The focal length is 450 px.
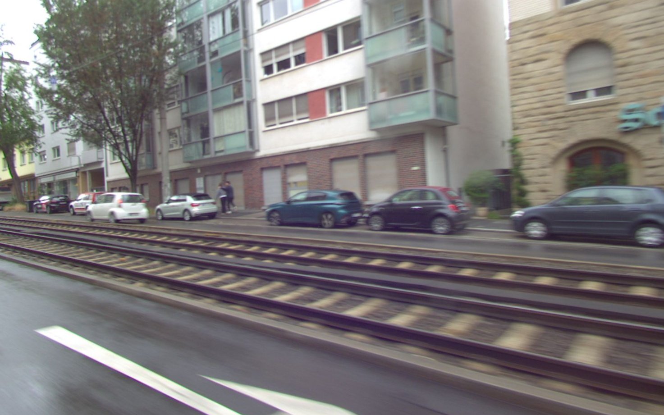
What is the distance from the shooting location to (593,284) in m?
7.64

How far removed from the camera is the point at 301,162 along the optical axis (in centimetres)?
2357

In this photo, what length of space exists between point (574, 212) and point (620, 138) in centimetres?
497

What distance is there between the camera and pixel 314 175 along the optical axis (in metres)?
23.1

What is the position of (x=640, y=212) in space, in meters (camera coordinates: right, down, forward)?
(7.27, 0.08, 11.42)

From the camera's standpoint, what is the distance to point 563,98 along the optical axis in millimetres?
16323

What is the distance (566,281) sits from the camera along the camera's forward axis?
314 inches

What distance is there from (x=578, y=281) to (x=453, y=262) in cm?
212

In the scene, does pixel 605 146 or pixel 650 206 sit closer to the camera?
pixel 650 206

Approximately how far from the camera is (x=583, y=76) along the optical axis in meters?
16.2

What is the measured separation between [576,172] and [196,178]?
70.7 ft

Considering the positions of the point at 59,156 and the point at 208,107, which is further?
the point at 59,156

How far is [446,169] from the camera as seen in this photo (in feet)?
70.0

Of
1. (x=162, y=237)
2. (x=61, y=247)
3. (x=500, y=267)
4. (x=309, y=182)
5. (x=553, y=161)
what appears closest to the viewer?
(x=500, y=267)

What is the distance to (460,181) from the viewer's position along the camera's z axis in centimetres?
2279

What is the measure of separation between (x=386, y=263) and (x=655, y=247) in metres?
6.52

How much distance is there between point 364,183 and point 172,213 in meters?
10.1

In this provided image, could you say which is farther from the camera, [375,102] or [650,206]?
[375,102]

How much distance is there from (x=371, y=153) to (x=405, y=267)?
12135mm

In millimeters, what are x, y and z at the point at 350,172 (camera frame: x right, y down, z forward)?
(893, -1671, 22019)

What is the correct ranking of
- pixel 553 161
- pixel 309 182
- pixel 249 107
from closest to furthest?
pixel 553 161, pixel 309 182, pixel 249 107

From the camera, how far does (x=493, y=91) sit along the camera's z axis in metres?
27.4

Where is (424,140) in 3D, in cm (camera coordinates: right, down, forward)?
(391, -280, 1966)
